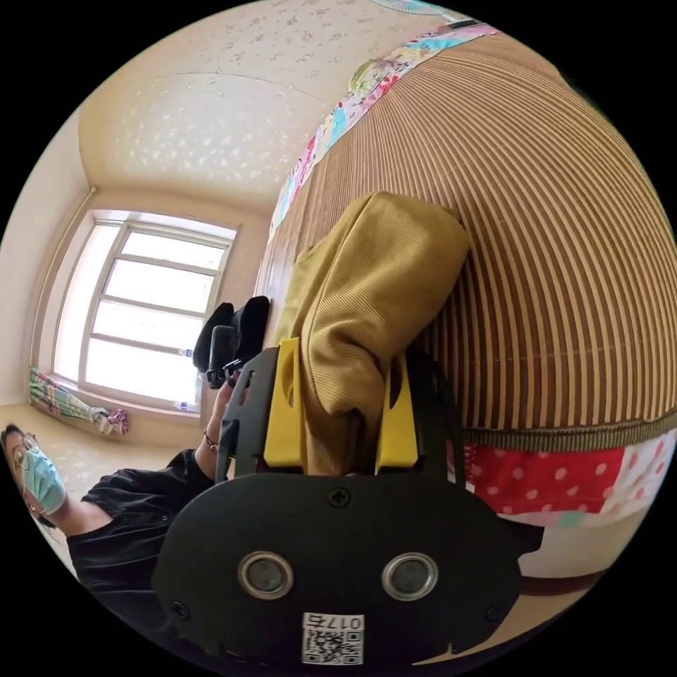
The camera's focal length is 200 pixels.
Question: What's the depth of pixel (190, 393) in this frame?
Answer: 159.9 cm

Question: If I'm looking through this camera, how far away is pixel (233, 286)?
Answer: 172.2 cm

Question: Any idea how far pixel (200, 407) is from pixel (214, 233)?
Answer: 172.7 cm

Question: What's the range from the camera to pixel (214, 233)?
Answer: 163.2 cm

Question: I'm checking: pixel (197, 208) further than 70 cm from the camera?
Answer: yep

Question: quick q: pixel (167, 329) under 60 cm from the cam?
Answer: nope

